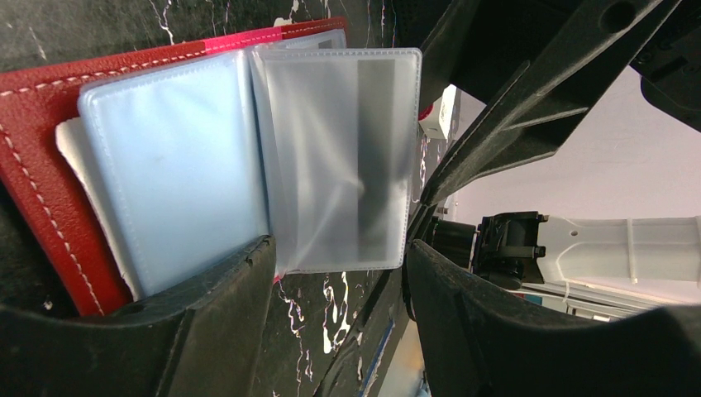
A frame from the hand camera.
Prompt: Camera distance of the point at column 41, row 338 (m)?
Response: 0.041 m.

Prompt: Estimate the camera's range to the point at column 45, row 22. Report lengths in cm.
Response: About 7.3 cm.

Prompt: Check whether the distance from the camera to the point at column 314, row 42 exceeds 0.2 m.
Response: no

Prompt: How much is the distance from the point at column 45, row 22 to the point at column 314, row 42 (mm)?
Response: They're about 103 mm apart.

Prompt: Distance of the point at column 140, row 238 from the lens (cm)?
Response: It's 9.1 cm away.

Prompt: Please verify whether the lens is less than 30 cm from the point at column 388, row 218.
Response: yes

